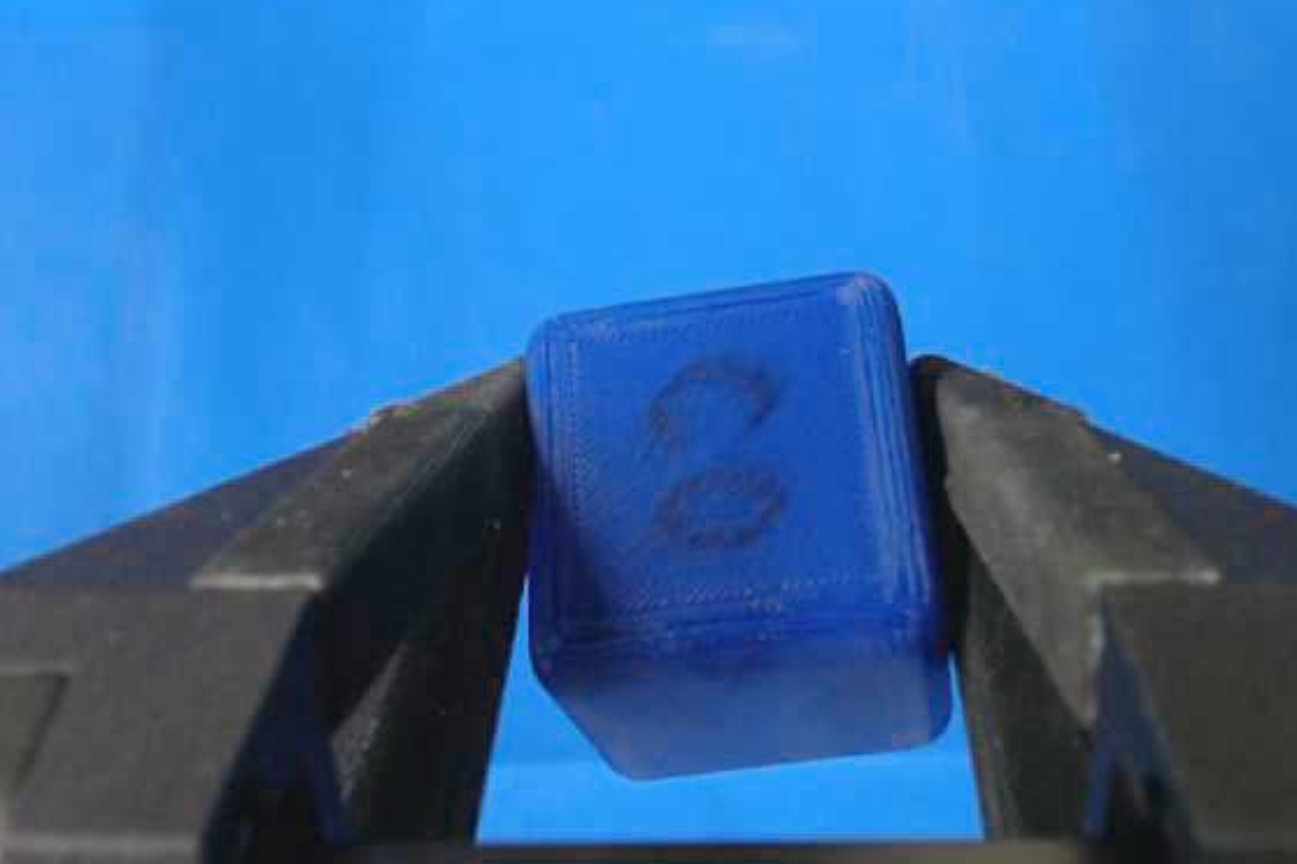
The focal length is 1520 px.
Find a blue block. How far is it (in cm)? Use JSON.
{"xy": [734, 574], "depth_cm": 12.9}
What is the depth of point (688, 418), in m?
0.135
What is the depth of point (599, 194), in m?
0.434
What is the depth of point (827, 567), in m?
0.129
